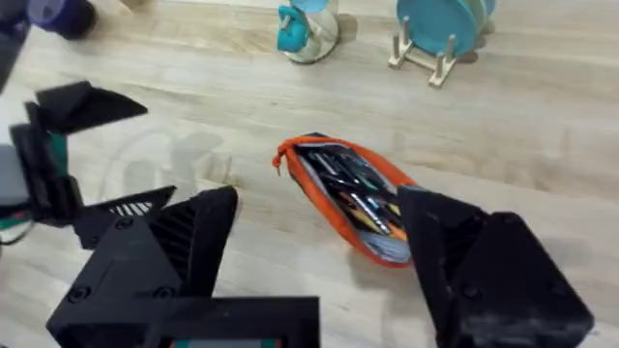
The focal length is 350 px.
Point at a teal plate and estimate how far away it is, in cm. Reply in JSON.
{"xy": [441, 17], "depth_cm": 44.9}
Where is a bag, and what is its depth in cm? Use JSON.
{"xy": [314, 153], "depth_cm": 47.0}
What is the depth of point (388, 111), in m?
0.52
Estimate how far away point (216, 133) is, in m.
0.59
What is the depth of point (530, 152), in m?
0.46
